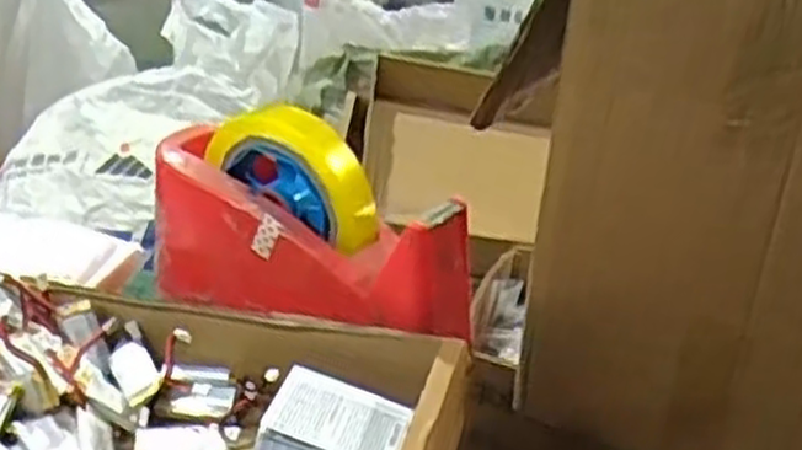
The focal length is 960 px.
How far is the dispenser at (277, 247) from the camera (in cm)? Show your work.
Opposite edges: (155, 192), (469, 236)
True size ≈ 17.3 cm
Apparent size = √((469 − 155)² + (236 − 192)²) = 317 px
Distance from the camera = focal length × true size / apparent size = 960 × 17.3 / 317 = 52.4 cm
